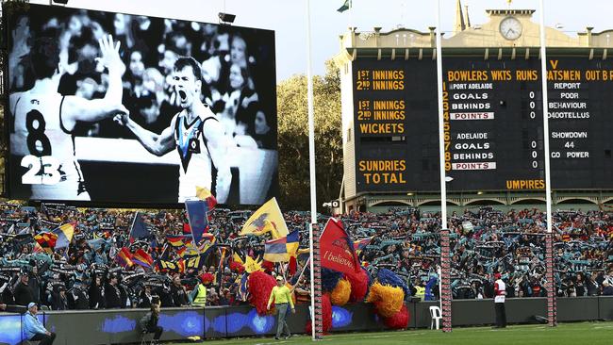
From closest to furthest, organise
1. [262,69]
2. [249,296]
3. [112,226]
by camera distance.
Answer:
[249,296] → [112,226] → [262,69]

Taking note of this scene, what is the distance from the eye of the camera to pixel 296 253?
38219mm

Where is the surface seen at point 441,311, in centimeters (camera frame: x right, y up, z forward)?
(397, -408, 3769)

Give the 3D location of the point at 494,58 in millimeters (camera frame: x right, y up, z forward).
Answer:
(8771, 5298, 59938)

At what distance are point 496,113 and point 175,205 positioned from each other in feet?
53.1

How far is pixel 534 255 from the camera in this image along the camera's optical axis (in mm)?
51562

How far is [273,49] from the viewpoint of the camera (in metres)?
56.0

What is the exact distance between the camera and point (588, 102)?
6009 centimetres

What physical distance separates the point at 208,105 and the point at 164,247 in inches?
459

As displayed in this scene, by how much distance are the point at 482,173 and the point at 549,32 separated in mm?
7975

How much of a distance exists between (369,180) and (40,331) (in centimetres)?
3149

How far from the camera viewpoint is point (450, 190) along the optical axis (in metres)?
59.4

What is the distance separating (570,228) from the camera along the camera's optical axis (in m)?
58.1

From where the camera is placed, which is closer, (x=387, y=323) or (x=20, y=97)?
(x=387, y=323)

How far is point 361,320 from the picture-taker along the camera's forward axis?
38.9m

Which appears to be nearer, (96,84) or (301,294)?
(301,294)

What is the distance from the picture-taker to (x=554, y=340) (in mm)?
29547

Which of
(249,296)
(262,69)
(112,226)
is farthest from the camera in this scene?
(262,69)

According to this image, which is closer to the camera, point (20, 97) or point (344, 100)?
point (20, 97)

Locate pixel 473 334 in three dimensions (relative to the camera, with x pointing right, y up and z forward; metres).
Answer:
(4.41, -4.26, 33.88)

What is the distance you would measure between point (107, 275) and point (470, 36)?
100 feet

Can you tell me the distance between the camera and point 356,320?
38.8m

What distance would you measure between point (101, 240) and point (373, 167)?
67.0 ft
